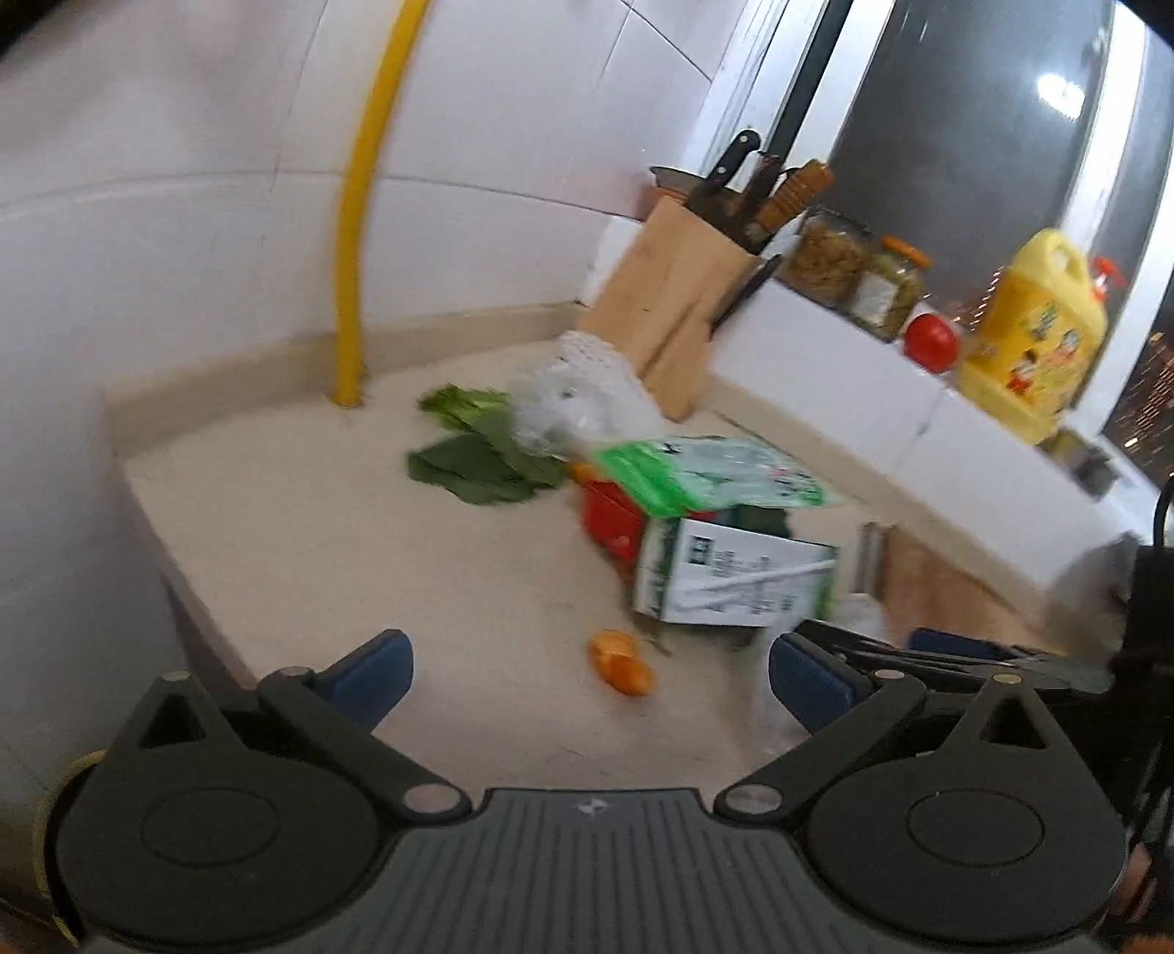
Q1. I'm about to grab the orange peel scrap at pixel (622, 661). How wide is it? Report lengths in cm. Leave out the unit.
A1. 2

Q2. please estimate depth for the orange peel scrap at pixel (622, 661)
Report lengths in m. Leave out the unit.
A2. 0.26

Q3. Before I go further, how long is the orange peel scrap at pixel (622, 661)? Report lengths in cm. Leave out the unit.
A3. 4

